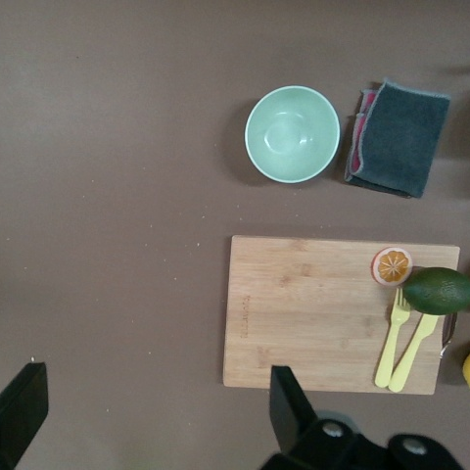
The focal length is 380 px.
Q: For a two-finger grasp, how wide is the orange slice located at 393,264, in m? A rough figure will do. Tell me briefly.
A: Probably around 0.06 meters.
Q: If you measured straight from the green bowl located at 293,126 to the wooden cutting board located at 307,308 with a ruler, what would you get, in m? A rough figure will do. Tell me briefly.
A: Roughly 0.26 meters in a straight line.
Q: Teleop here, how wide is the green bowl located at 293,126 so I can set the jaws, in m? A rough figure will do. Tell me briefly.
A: Somewhere near 0.12 meters.
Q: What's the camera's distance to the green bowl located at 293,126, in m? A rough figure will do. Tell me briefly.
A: Roughly 0.51 meters.
